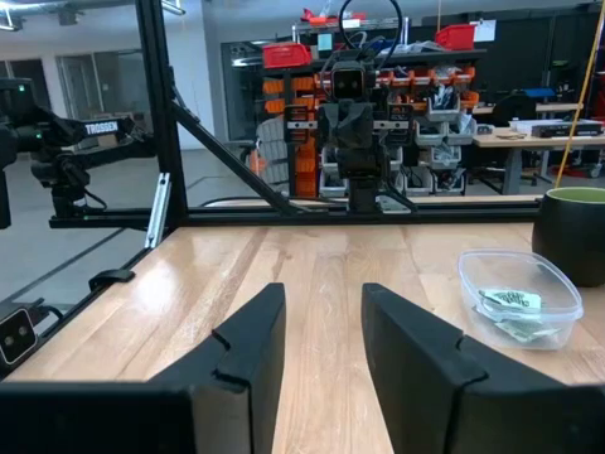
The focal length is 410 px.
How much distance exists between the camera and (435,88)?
1.962m

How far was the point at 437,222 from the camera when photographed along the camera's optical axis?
73.6cm

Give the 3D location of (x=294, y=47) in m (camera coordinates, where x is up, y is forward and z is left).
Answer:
(0.979, 2.216, 0.047)

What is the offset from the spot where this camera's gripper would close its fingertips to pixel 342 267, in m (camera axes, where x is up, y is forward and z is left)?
(-0.038, 0.463, -0.050)

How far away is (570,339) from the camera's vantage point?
0.398 metres

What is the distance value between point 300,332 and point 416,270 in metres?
0.209

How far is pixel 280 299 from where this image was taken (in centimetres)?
9.4

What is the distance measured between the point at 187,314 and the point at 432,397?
437 millimetres

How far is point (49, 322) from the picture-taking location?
0.483m

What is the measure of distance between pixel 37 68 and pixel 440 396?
5493 mm

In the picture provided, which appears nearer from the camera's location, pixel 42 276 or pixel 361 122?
pixel 361 122

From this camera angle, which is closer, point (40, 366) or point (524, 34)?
point (40, 366)

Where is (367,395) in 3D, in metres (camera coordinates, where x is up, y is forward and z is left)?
(-0.139, 0.337, -0.053)

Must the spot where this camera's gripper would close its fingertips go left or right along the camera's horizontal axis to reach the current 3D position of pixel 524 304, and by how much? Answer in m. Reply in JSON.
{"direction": "right", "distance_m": 0.224}

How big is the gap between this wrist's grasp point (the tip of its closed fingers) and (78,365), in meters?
0.374

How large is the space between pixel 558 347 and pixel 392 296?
37.0 cm

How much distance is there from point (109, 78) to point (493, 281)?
4.919m

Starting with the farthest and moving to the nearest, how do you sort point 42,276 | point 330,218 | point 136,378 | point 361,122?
point 42,276 → point 330,218 → point 361,122 → point 136,378

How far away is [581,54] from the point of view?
3423 mm

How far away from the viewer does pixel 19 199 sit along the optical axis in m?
4.161

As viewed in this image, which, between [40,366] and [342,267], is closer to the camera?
[40,366]

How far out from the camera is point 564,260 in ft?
1.592

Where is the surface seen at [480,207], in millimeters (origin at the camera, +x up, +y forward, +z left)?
(36, 762, -326)

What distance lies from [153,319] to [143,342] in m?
0.043

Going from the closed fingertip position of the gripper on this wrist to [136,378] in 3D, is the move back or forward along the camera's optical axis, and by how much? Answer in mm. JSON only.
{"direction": "forward", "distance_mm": 253}

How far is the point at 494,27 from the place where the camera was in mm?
3457

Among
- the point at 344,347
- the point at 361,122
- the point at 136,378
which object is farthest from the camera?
the point at 361,122
